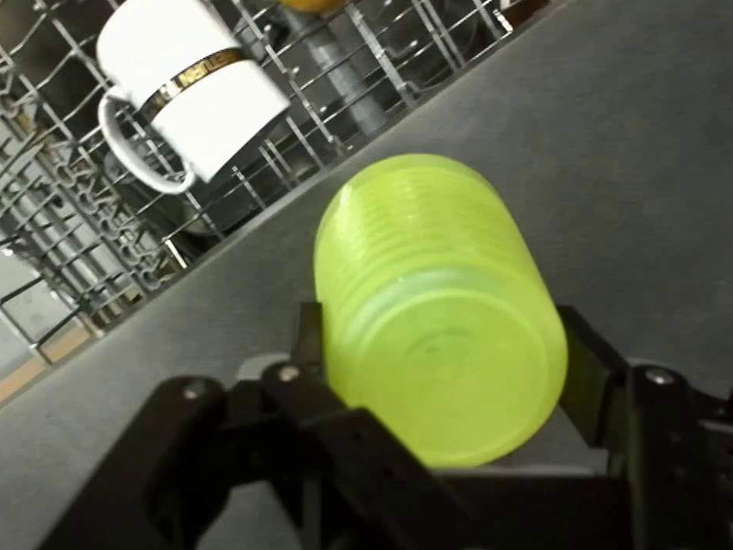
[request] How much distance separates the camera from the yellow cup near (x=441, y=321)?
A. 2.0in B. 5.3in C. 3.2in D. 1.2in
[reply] B
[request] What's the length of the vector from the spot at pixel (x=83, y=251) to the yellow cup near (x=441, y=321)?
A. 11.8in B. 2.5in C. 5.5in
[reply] A
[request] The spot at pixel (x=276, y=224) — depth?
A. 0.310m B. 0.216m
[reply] B
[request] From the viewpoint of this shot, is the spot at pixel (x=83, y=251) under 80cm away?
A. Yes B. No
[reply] A
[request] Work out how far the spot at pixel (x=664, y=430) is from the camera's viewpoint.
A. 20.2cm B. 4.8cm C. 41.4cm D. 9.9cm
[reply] D
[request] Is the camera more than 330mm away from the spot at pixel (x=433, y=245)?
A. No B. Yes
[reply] A
